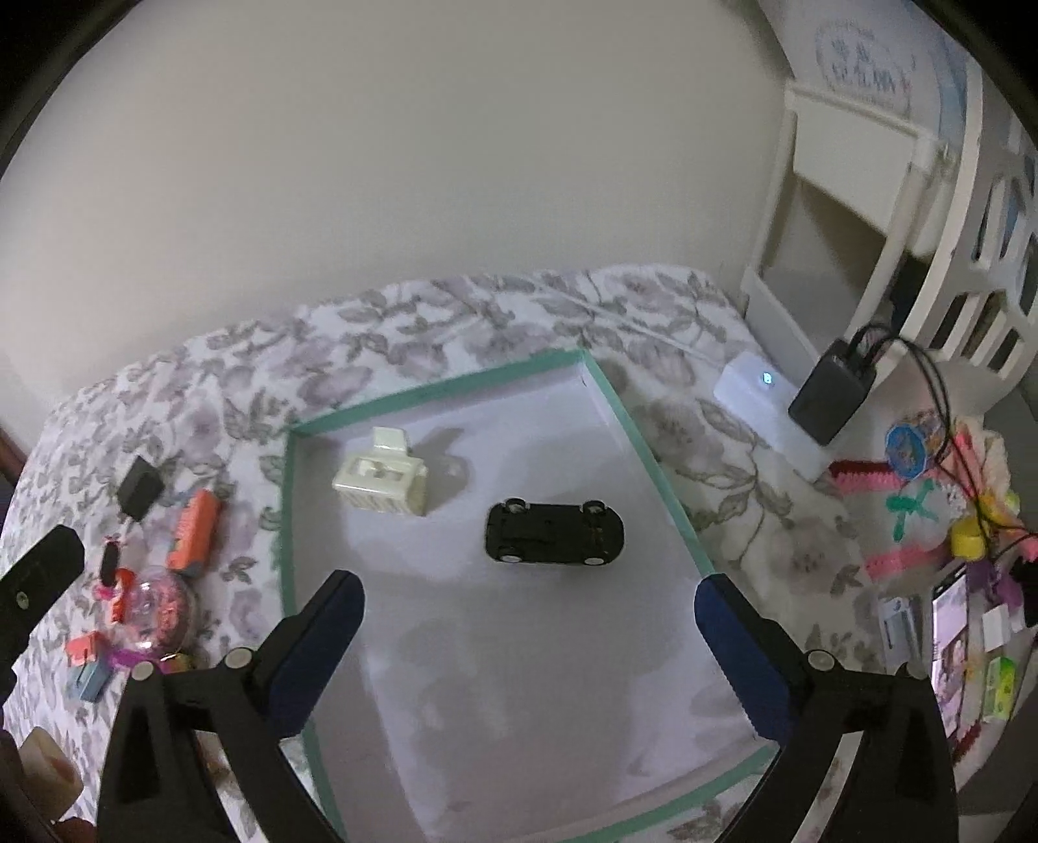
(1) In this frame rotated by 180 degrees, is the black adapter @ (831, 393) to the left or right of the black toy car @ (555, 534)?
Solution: Left.
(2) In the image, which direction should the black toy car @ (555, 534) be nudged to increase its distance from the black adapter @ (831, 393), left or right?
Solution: Left.
